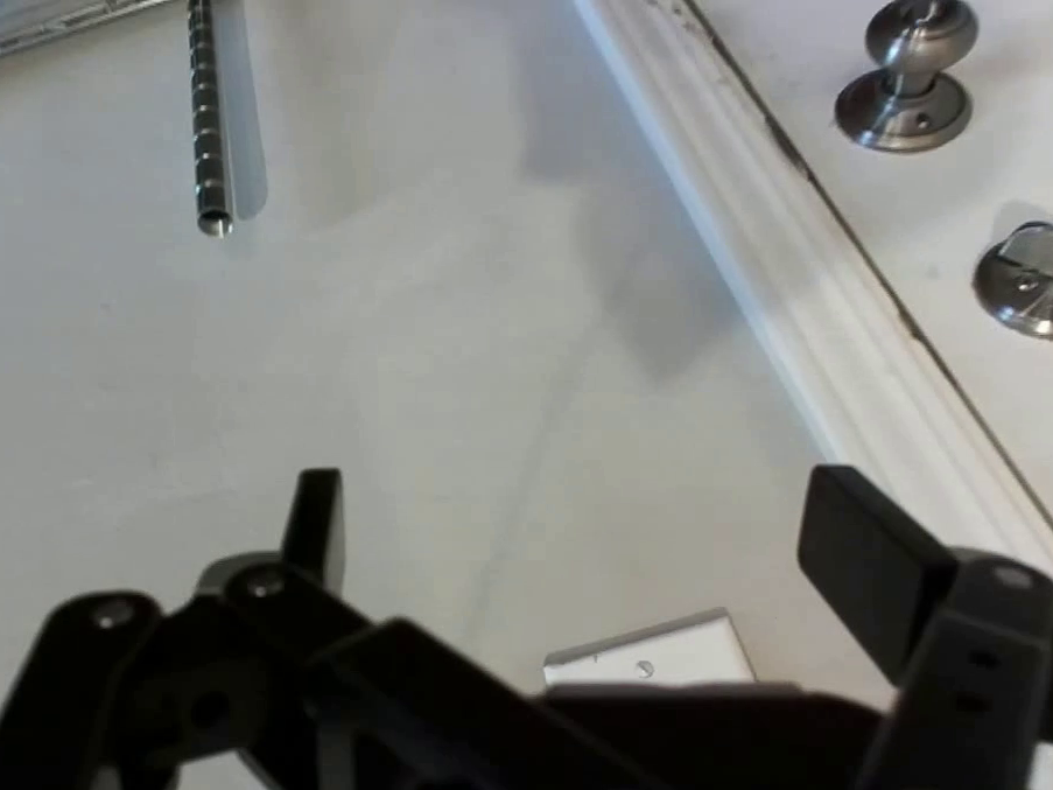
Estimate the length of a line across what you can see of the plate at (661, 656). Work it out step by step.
True span: about 7.9 cm
Opposite edges: (551, 654), (742, 646)
Apparent span = sqrt((742 - 551)^2 + (654 - 646)^2) = 191 px
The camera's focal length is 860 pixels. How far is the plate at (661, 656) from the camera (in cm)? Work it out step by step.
Distance from the camera = focal length * true span / apparent span = 860 * 7.9 / 191 = 35.6 cm
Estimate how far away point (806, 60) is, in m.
0.520
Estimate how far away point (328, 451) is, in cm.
46.1
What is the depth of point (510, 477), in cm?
42.6
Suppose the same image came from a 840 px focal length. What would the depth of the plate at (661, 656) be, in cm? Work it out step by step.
Distance from the camera = focal length * true span / apparent span = 840 * 7.9 / 191 = 34.7 cm
